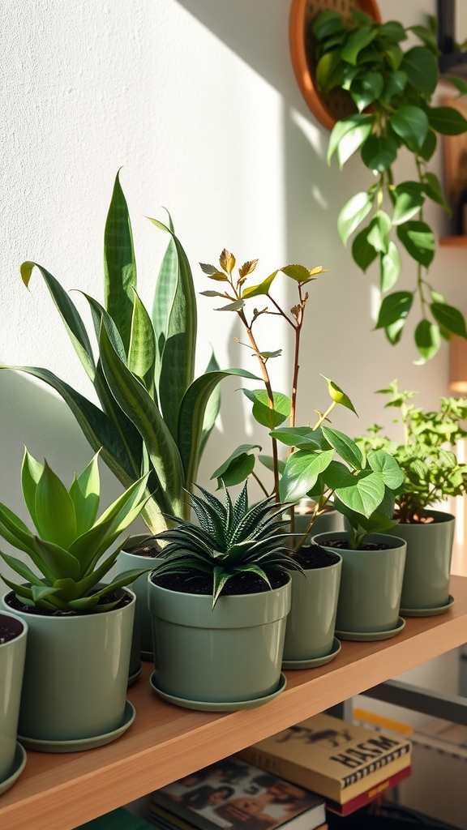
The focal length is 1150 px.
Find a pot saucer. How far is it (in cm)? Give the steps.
Location: (214, 704)
Edge pixels: (153, 690), (276, 696)
Size in pixels = sqrt((276 - 153)**2 + (696 - 690)**2) = 123 px
Actual size ~ 11.4 cm
Depth = focal length * actual size / size in pixels = 1150 * 11.4 / 123 = 106.6 cm
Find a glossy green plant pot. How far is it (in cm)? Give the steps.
Location: (219, 643)
Edge pixels: (154, 644), (284, 641)
Size in pixels = sqrt((284 - 154)**2 + (644 - 641)**2) = 130 px
Actual size ~ 11.9 cm
Depth = focal length * actual size / size in pixels = 1150 * 11.9 / 130 = 105.3 cm
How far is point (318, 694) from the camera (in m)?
1.15
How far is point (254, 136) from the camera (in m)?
1.54
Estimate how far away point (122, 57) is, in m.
1.35
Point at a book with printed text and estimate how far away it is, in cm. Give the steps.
Location: (332, 756)
Edge pixels: (238, 753), (409, 759)
Size in pixels = sqrt((409 - 238)**2 + (759 - 753)**2) = 171 px
Actual size ~ 21.3 cm
Depth = focal length * actual size / size in pixels = 1150 * 21.3 / 171 = 143.2 cm
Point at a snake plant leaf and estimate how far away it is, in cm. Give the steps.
Location: (177, 340)
Edge pixels: (173, 437), (174, 234)
Size in pixels = sqrt((174 - 173)**2 + (437 - 234)**2) = 203 px
Actual size ~ 22.1 cm
Depth = focal length * actual size / size in pixels = 1150 * 22.1 / 203 = 125.2 cm
